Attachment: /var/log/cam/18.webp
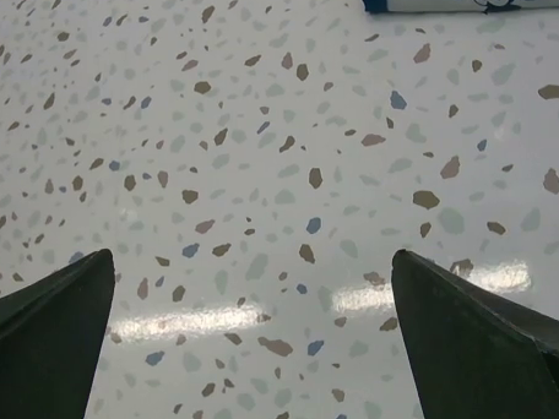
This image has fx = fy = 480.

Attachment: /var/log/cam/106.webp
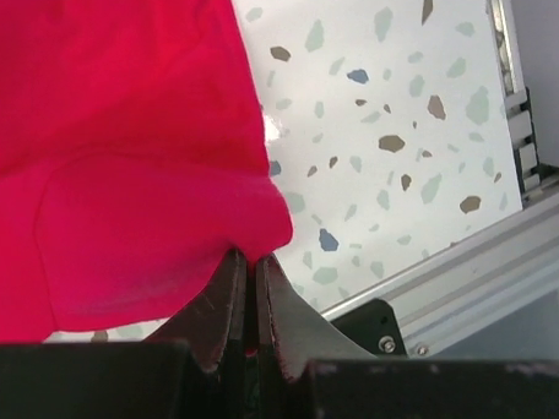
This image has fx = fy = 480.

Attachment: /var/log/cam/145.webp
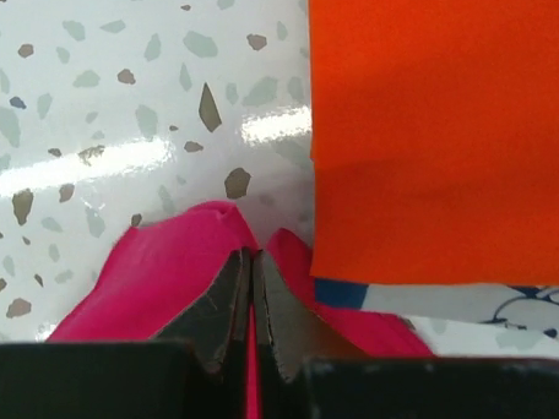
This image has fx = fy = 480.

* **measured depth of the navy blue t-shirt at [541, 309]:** 0.23 meters
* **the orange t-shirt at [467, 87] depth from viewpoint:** 0.19 meters
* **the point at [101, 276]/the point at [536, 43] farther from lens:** the point at [101, 276]
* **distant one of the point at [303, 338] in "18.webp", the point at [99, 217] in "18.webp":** the point at [99, 217] in "18.webp"
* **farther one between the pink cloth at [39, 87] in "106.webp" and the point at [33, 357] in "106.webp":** the pink cloth at [39, 87] in "106.webp"
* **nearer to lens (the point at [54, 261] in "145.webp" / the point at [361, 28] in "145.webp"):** the point at [361, 28] in "145.webp"
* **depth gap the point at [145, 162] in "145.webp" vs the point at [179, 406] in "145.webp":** 0.24 meters
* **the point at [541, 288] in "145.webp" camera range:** 0.23 meters
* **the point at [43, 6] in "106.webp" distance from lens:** 0.25 meters
